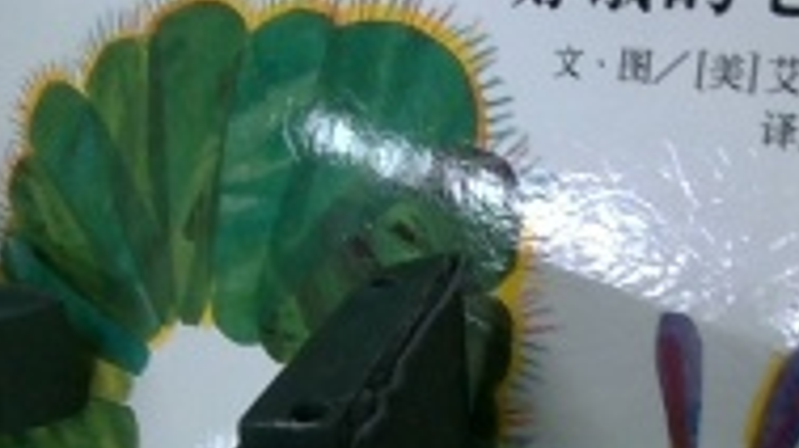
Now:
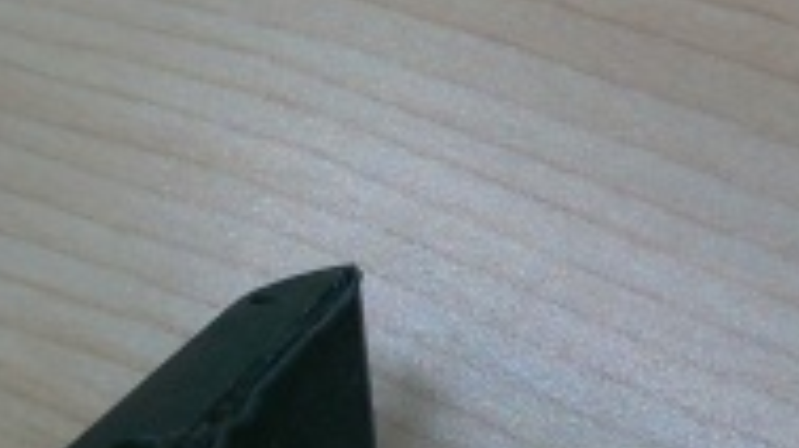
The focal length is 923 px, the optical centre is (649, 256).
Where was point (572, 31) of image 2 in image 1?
out of view
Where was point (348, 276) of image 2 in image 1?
on the gripper
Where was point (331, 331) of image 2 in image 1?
on the gripper
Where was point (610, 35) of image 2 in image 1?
out of view
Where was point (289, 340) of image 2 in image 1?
on the gripper
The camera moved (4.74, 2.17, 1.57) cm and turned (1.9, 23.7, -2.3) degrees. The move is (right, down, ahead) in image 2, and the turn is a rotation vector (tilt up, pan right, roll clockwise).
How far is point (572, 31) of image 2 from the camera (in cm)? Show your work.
In image 1: out of view, so can't triangulate
Depth by eye ≈ 12.3 cm
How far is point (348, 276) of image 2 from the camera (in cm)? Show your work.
In image 1: it moves with the camera, so can't triangulate
Depth by eye ≈ 8.6 cm
